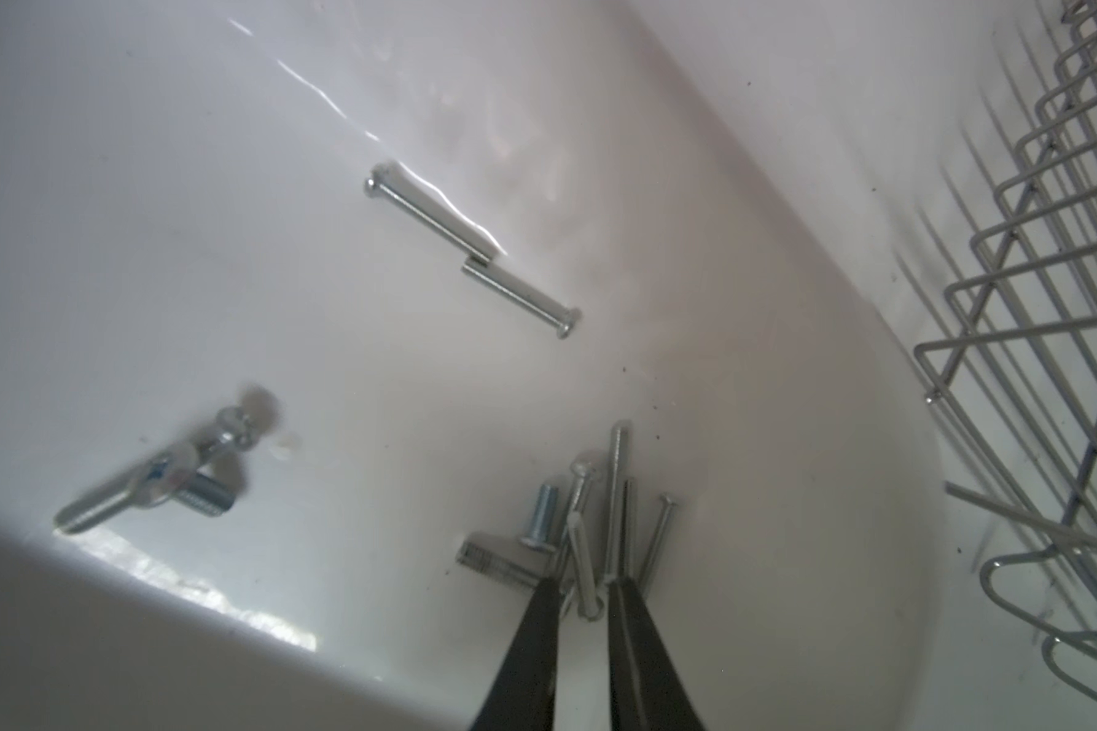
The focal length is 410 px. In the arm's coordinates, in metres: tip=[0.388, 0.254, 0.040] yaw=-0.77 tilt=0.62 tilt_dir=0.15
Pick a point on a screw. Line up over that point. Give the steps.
Screw: pixel (545, 502)
Where the gripper would land: (551, 555)
Gap right in the image: about -0.003 m
Gap up in the image: about 0.014 m
Image right, in the arm's axes = (cos(yaw), sin(yaw)) = (cos(-0.77), sin(-0.77)) = (0.718, -0.696)
Image up, in the arm's axes = (-sin(yaw), cos(yaw)) = (0.696, 0.718)
Move = gap right * image right + gap up * image up = -0.003 * (0.718, -0.696) + 0.014 * (0.696, 0.718) = (0.008, 0.012) m
Goal = tip + move = (0.388, 0.254) + (0.008, 0.012) = (0.396, 0.266) m
Distance to move = sqrt(0.008^2 + 0.012^2) = 0.014 m
Already lined up (within 0.02 m)? 0.014 < 0.02, so yes
